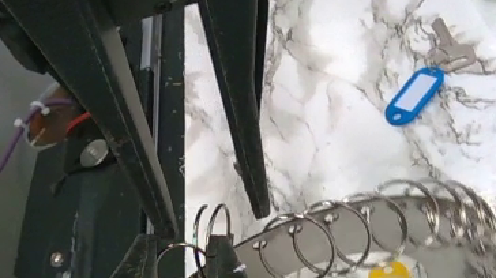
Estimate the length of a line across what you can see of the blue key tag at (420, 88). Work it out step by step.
Physical size ≈ 4.9 cm
Opposite edges: (391, 124), (437, 68)
Size in the image = √((437 − 391)² + (124 − 68)²) = 72 px
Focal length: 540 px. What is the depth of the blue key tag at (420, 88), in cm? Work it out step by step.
Distance = focal length × physical size ÷ size in the image = 540 × 4.9 ÷ 72 = 36.8 cm
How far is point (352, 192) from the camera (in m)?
0.34
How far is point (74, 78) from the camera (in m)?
0.13
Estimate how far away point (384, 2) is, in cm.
42.1
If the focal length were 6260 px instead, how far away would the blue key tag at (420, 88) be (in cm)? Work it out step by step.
Distance = focal length × physical size ÷ size in the image = 6260 × 4.9 ÷ 72 = 426.0 cm
